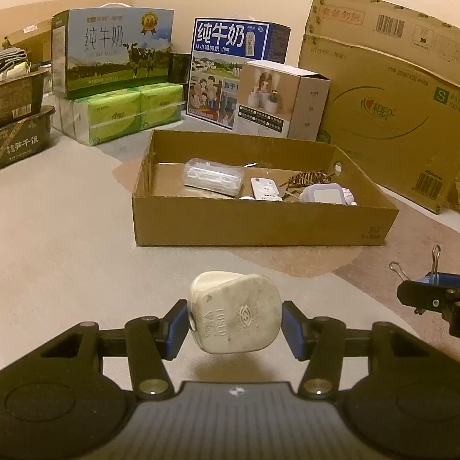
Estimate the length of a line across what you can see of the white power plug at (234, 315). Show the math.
Real size ≈ 4.3 cm
Endpoints: (234, 272), (234, 353)
Apparent size = 353 − 272 = 81 px
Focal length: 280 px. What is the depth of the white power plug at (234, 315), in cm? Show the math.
Distance = focal length × real size ÷ apparent size = 280 × 4.3 ÷ 81 = 14.9 cm
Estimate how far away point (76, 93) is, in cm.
45.3
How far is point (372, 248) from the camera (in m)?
0.37
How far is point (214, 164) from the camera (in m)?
0.42
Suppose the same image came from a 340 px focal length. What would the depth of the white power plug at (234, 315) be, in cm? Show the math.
Distance = focal length × real size ÷ apparent size = 340 × 4.3 ÷ 81 = 18.0 cm
